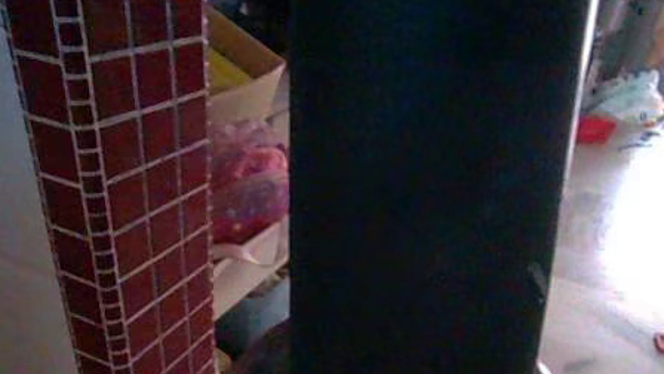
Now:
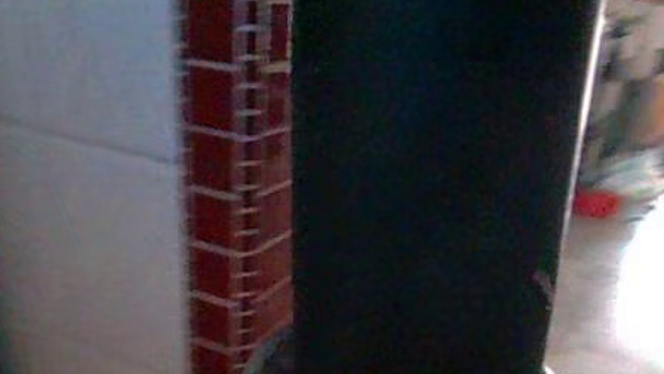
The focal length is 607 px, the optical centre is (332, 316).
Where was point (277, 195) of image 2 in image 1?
[118, 62]
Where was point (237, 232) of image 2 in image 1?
[67, 100]
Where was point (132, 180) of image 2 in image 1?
out of view
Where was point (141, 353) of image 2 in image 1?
[15, 246]
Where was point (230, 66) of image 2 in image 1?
out of view
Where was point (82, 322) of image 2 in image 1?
out of view
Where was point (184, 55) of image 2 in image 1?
out of view
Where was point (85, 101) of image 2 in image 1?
out of view
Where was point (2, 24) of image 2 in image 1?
out of view
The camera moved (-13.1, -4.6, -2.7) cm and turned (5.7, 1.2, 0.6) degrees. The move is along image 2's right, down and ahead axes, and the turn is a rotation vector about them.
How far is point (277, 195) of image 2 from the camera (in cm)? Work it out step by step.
In image 1: (118, 62)
Lens distortion: small
Without the rotation = (118, 62) rotated by (-5.7, -1.2, -0.6) degrees = (109, 131)
Disparity in x = 109 - 277 = -168 px
Pixels from centre = 109 - 332 = -223 px
Depth = (focal length * move right - pixels from centre * move ahead) / disparity = (607 * (-13.1) - (-223) * (-2.7)) / (-168) = (-7951.7 - 602.1) / (-168) = -8553.8 / (-168) = 50.9 cm
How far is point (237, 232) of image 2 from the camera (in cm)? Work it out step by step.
In image 1: (67, 100)
Lens distortion: small
Without the rotation = (67, 100) rotated by (-5.7, -1.2, -0.6) degrees = (58, 167)
Disparity in x = 58 - 237 = -179 px
Pixels from centre = 58 - 332 = -274 px
Depth = (focal length * move right - pixels from centre * move ahead) / disparity = (607 * (-13.1) - (-274) * (-2.7)) / (-179) = (-7951.7 - 739.8) / (-179) = -8691.5 / (-179) = 48.6 cm
